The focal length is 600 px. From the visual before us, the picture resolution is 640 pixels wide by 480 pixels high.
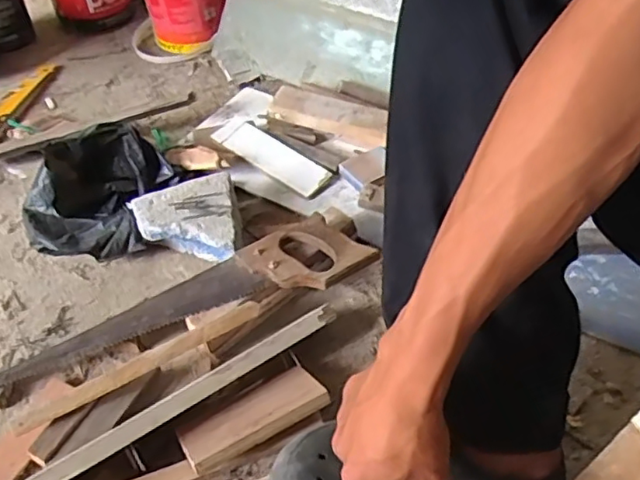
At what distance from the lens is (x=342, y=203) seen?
0.828m

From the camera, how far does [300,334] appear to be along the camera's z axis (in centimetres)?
61.9

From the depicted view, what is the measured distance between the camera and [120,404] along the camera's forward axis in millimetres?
600

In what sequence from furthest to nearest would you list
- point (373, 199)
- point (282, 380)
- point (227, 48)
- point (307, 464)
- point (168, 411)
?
point (227, 48), point (373, 199), point (282, 380), point (168, 411), point (307, 464)

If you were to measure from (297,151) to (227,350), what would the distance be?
0.325 metres

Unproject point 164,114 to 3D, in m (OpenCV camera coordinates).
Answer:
(-0.239, -0.192, 0.917)

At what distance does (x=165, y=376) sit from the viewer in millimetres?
642

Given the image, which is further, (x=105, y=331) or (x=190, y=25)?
(x=190, y=25)

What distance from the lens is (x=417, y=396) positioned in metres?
0.363

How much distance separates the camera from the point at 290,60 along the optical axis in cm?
101.0

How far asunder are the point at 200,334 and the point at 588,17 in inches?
18.49

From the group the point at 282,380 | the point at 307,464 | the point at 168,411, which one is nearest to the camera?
the point at 307,464

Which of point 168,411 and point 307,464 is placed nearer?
point 307,464

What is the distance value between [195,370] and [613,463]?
0.406 metres

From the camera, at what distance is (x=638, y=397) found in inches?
25.19

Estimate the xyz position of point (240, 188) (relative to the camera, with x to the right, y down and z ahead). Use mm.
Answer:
(-112, -73, 840)

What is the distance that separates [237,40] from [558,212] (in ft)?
2.732

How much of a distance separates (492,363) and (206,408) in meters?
0.288

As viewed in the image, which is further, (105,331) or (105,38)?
(105,38)

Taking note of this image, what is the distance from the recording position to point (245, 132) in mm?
882

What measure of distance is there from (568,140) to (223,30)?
2.800ft

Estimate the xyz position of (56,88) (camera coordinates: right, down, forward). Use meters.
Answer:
(-0.442, -0.255, 1.002)

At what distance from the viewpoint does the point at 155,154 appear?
801mm
